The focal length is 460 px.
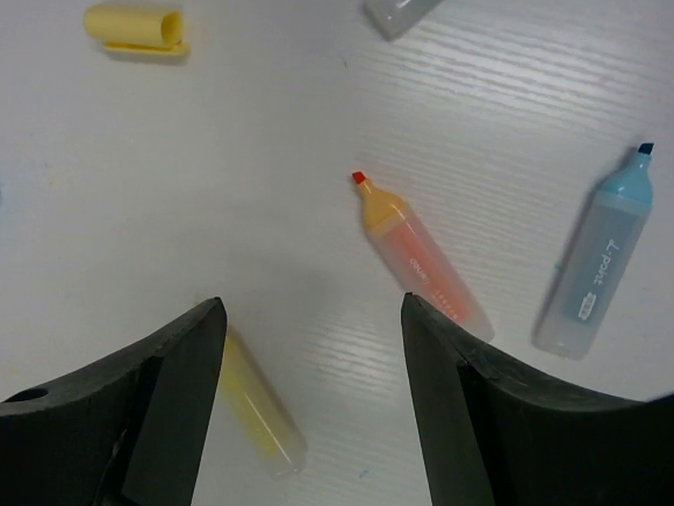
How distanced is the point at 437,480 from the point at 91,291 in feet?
0.72

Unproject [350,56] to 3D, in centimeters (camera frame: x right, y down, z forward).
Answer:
(0.6, -9.2, 21.2)

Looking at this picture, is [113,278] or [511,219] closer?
[511,219]

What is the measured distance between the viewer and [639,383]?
23.1 centimetres

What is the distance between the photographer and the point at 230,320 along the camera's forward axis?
0.809 feet

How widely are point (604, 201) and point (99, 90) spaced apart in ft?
0.82

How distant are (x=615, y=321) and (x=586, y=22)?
0.459ft

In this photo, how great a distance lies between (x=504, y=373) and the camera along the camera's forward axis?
8.4 cm

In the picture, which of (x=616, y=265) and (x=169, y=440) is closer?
(x=169, y=440)

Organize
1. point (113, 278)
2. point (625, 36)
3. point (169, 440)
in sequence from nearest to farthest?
point (169, 440) < point (625, 36) < point (113, 278)

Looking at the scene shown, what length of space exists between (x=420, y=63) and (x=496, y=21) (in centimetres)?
3.7

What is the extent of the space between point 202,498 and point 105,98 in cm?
23.3

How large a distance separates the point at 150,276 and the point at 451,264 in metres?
0.16

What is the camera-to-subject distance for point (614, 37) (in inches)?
7.87

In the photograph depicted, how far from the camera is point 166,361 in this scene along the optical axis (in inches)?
3.73

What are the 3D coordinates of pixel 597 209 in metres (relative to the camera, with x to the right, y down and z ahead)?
(0.118, -0.019, 0.207)

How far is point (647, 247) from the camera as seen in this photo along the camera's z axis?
0.22 metres

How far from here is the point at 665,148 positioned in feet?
0.68

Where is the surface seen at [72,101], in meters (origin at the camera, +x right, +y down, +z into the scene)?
(-0.136, -0.078, 0.230)

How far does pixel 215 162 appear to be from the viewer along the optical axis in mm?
229

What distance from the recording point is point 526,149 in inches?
8.40

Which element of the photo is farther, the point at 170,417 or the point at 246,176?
the point at 246,176

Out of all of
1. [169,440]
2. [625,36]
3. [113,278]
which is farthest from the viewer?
[113,278]
